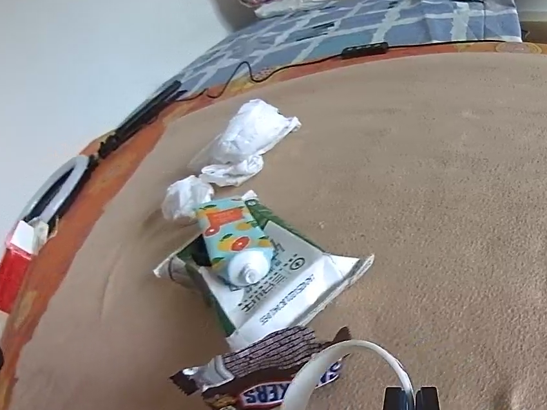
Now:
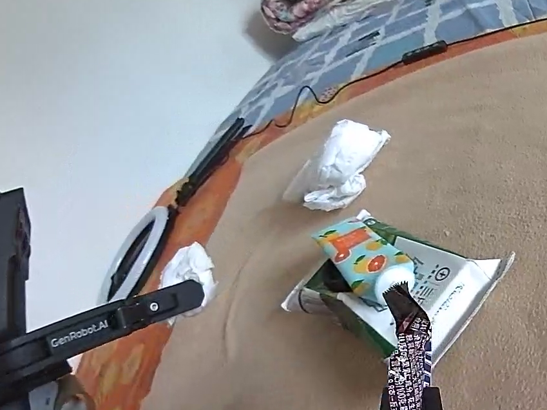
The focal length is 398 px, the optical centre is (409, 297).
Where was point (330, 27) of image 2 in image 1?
[293, 9]
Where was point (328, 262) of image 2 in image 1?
[201, 235]
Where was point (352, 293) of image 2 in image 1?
[211, 268]
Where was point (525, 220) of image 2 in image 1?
[399, 226]
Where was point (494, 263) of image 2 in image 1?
[351, 261]
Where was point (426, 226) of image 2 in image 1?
[304, 217]
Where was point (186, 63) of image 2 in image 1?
[147, 15]
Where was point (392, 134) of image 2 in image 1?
[303, 122]
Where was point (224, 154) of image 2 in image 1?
[154, 114]
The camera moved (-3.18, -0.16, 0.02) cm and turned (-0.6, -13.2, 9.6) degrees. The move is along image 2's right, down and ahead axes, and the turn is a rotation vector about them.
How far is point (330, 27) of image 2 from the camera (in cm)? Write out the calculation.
Same point in image 1: (293, 9)
Lens distortion: too large to triangulate
Depth ≈ 106.6 cm
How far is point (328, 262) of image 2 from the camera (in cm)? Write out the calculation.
Same point in image 1: (201, 235)
Lens distortion: too large to triangulate
Depth ≈ 26.3 cm
